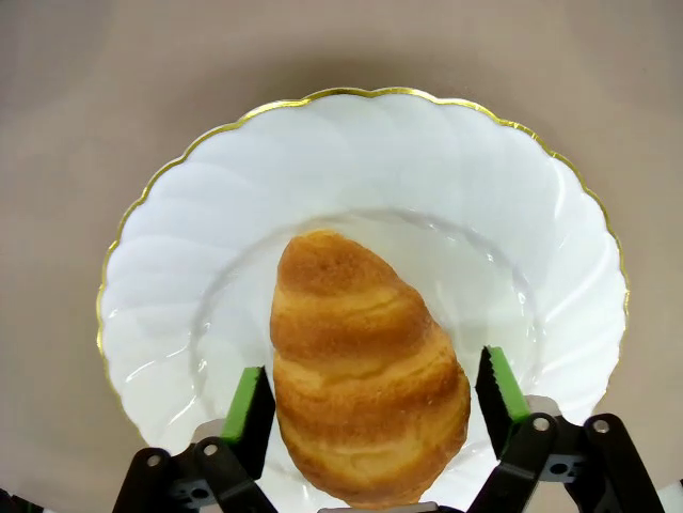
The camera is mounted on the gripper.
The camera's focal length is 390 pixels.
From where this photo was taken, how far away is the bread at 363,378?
Depth: 10.7 cm.
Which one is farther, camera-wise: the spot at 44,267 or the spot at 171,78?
The spot at 44,267 is the more distant one.
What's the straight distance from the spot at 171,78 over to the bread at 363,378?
Close to 11.5 cm.
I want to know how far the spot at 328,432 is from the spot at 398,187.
Straight line: 7.7 cm.
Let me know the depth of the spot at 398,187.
I'd estimate 11.6 cm.
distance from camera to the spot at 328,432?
Depth: 10.8 cm.
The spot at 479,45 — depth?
I'd estimate 10.9 cm.
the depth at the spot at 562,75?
It's about 11.1 cm away.
